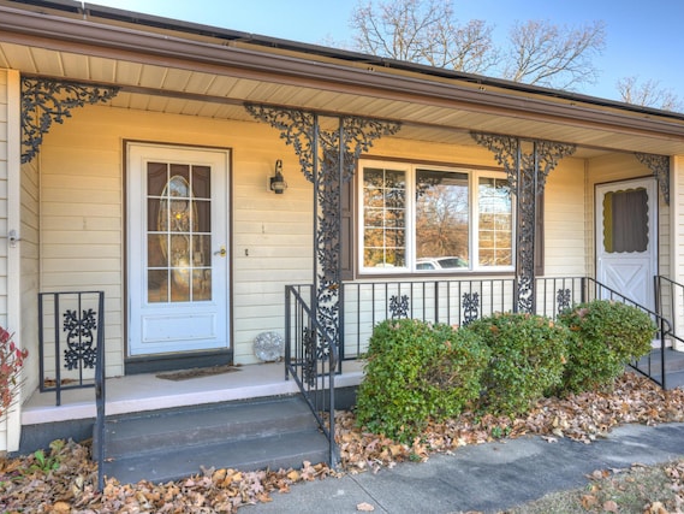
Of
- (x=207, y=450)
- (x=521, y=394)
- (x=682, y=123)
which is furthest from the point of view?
(x=682, y=123)

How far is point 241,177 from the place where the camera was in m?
4.88

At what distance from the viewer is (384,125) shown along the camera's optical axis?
4.48 m

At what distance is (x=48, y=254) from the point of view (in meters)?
4.16

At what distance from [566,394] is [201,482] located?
340cm

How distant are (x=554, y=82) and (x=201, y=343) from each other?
1530 centimetres

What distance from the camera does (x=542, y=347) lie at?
160 inches

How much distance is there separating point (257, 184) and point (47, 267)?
2049mm

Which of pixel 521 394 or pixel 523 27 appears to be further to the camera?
pixel 523 27

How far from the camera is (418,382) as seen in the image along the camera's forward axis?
139 inches

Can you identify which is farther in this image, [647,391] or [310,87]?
[647,391]

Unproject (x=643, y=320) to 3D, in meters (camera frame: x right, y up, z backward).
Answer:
(2.82, -0.59, -4.59)

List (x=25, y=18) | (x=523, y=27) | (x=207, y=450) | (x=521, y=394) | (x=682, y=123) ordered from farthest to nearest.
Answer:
(x=523, y=27), (x=682, y=123), (x=521, y=394), (x=207, y=450), (x=25, y=18)

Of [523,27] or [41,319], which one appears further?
[523,27]

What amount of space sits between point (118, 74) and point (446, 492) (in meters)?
3.48

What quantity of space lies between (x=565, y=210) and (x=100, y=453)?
6.35m

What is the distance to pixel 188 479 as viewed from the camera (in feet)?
9.64

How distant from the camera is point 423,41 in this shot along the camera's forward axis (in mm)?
14227

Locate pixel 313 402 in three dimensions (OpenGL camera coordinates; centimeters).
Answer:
(-24, -119, -395)

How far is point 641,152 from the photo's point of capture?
19.0 feet

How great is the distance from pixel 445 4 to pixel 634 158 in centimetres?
1037

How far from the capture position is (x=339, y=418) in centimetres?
403

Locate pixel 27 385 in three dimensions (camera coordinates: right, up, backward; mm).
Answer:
(-2293, -936, -3489)
